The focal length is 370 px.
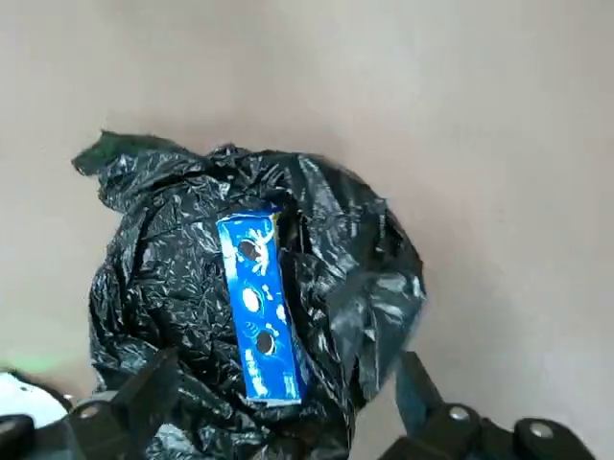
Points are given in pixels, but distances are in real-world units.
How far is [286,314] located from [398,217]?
0.441 ft

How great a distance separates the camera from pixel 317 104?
34.3 centimetres

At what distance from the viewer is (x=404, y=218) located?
0.341 metres

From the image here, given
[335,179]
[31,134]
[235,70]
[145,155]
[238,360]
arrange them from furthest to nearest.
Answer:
[31,134] > [238,360] > [145,155] > [235,70] > [335,179]

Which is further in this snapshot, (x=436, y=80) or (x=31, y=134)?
(x=31, y=134)

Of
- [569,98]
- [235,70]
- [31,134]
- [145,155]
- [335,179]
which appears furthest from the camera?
[31,134]

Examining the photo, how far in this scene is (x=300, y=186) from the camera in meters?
0.265

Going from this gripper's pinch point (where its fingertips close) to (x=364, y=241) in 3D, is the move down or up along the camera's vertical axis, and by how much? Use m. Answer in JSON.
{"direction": "up", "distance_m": 0.046}

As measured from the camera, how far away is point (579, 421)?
0.337 m

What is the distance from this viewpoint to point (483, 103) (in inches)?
12.08

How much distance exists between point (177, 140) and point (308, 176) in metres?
0.197

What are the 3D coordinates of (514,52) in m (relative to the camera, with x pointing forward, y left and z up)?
(0.294, -0.164, 0.146)

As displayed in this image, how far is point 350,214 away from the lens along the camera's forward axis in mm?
256

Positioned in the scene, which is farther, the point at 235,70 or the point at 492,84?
the point at 235,70

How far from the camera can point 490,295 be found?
335 millimetres

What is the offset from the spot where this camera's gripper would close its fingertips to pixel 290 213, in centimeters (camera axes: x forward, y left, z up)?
(16.6, 0.8, 7.0)

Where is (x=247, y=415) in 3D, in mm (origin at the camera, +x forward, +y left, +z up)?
(408, 67, -199)

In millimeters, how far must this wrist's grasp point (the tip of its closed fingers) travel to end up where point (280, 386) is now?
207

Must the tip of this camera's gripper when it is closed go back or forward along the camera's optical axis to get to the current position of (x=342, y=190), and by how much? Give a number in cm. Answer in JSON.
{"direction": "forward", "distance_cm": 10.4}

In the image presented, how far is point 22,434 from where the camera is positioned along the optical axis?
0.298 feet

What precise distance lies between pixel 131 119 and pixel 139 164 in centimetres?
5.4

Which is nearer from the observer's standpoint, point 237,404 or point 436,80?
point 436,80

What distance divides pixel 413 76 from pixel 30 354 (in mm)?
597

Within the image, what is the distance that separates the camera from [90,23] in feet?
1.280

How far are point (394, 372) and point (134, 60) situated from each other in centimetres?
41.8

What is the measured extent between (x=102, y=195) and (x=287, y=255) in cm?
25.3

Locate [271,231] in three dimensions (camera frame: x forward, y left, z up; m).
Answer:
(0.312, 0.031, 0.003)
